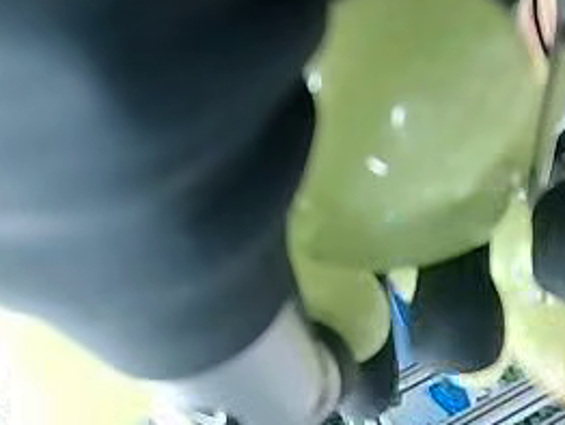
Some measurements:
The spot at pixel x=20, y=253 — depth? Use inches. approx. 2.5 inches
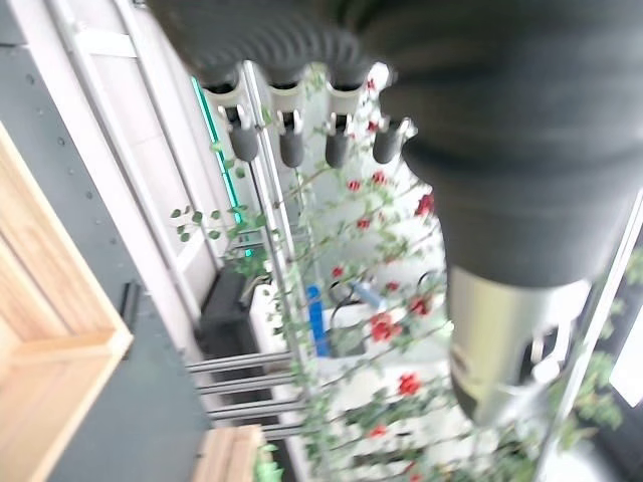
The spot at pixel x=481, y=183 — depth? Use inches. approx. 2.5 inches
